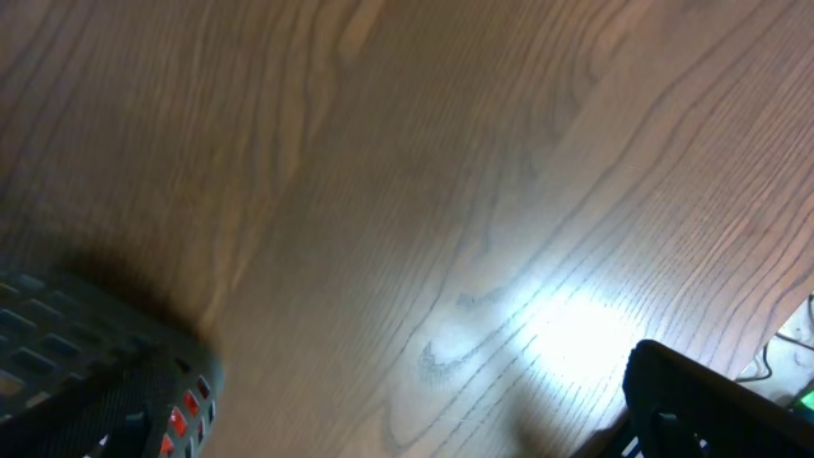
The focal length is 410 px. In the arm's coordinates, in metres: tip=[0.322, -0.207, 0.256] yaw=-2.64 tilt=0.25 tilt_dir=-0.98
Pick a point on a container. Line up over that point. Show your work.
Container: pixel (88, 350)
Going straight down, the gripper lands at: (411, 211)
Offset right in the image ~ -0.253 m
Offset up in the image ~ -0.104 m
Image right, in the arm's axes = (cos(yaw), sin(yaw)) = (cos(-2.64), sin(-2.64)) = (-0.877, -0.481)
Image up, in the arm's axes = (-sin(yaw), cos(yaw)) = (0.481, -0.877)
Move = offset right * image right + offset up * image up = -0.253 * (-0.877, -0.481) + (-0.104) * (0.481, -0.877) = (0.172, 0.213) m
Goal = tip + move = (0.322, -0.207) + (0.172, 0.213) = (0.494, 0.006) m
Distance to move = sqrt(0.172**2 + 0.213**2) = 0.274 m
Already lined up (within 0.02 m)? 0.274 >= 0.02, so no
